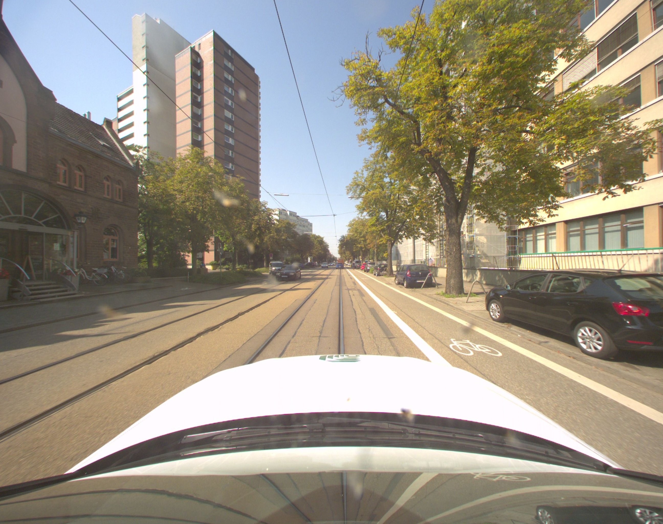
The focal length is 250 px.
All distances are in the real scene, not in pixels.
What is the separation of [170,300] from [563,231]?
27.9m

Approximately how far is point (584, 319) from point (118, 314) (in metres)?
12.6

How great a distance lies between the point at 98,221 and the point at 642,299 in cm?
2287

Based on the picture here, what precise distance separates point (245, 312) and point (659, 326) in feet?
29.2

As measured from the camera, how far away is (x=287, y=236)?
50406 millimetres

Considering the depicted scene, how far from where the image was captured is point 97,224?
1538cm

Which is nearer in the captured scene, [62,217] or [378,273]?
[62,217]

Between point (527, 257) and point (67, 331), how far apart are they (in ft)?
101

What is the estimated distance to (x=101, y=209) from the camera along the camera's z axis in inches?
618

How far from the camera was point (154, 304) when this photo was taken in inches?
419

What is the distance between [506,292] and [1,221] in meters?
17.2

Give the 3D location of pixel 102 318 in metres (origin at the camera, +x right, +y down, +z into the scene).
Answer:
(-7.30, 1.80, 7.74)

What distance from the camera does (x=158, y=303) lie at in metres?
11.0

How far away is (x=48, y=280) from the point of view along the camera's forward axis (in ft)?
36.6

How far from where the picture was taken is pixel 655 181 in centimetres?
1406

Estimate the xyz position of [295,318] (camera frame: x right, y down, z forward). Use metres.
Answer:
(-1.13, 1.61, 6.97)

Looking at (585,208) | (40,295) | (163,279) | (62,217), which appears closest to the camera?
(40,295)

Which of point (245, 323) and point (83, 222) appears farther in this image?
point (83, 222)

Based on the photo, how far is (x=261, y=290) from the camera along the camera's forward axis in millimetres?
14744

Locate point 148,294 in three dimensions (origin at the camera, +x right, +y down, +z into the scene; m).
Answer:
(-9.71, 1.76, 12.86)

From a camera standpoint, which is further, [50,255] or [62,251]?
[50,255]

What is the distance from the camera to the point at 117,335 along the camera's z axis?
219 inches

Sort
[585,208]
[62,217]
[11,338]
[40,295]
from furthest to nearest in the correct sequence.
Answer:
[585,208] → [62,217] → [40,295] → [11,338]
